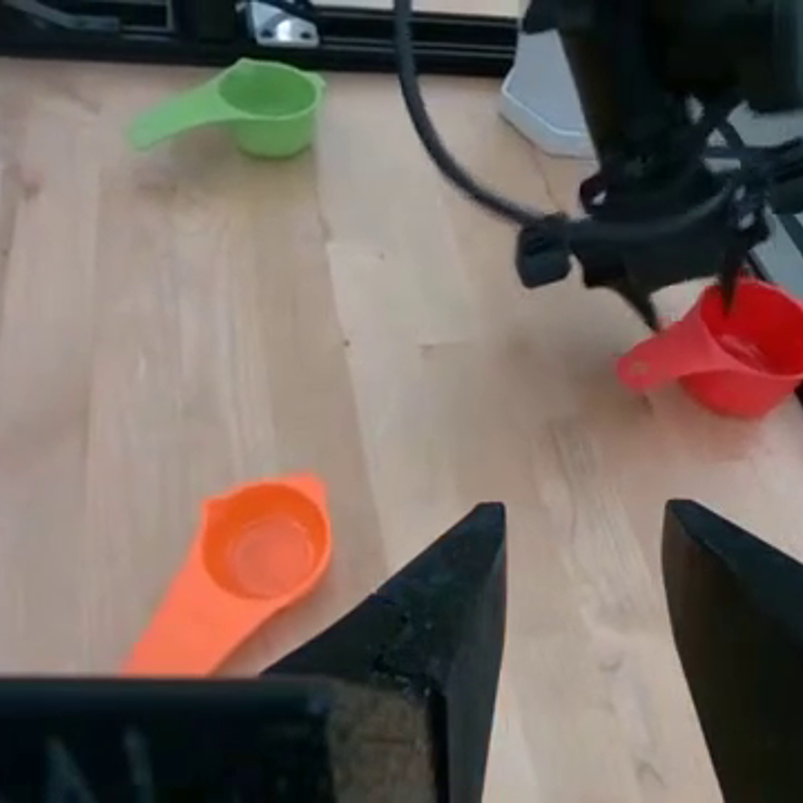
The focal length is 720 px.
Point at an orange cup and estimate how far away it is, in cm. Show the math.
Location: (257, 558)
Opposite edges: (187, 560), (283, 607)
Size in pixels = √((283 - 187)² + (607 - 560)²) = 107 px
Actual size ≈ 4.8 cm
Distance = focal length · actual size / size in pixels = 720 · 4.8 / 107 = 32.3 cm
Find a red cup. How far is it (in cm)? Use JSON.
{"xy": [755, 337], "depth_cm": 49.3}
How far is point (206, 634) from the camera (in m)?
0.311
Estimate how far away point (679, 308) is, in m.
0.528
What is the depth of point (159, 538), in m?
0.351
